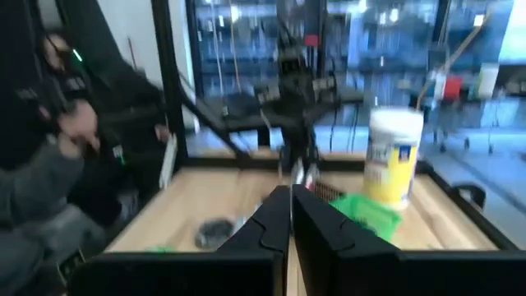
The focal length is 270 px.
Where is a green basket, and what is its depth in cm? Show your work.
Pixel: (362, 210)
Edges: (341, 197), (395, 228)
Size in pixels = sqrt((395 - 341)^2 + (228 - 197)^2) = 62 px
Actual size ≈ 11.8 cm
Distance from the camera = focal length * actual size / size in pixels = 270 * 11.8 / 62 = 51.4 cm
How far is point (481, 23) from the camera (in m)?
3.162
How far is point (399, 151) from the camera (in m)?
0.560
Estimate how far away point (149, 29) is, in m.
3.205
